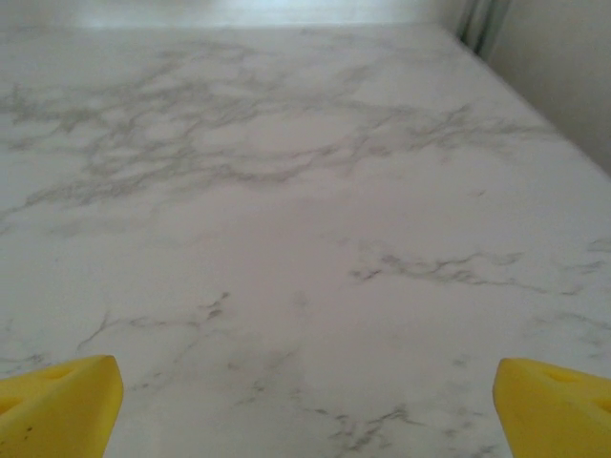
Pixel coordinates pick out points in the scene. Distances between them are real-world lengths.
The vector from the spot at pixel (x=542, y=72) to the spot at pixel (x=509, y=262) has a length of 0.27 metres.
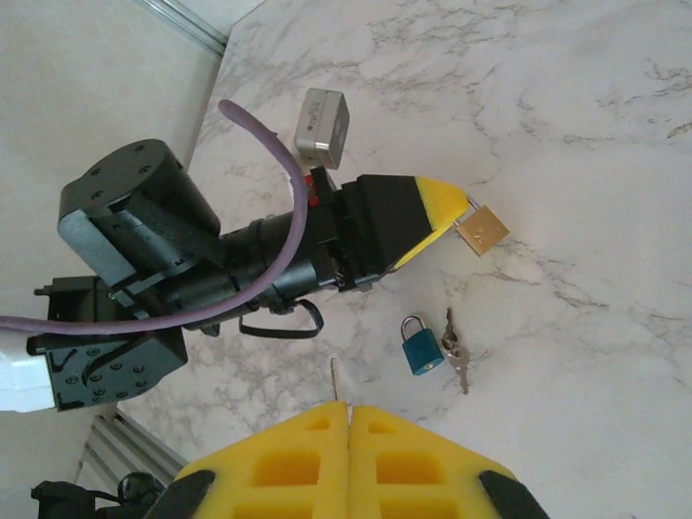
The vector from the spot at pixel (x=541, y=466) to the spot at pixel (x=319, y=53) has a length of 0.51 metres.
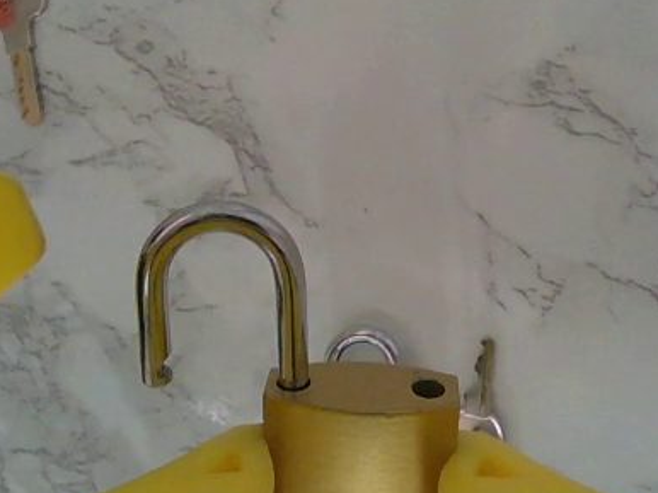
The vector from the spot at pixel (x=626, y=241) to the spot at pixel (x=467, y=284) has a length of 0.04 metres.
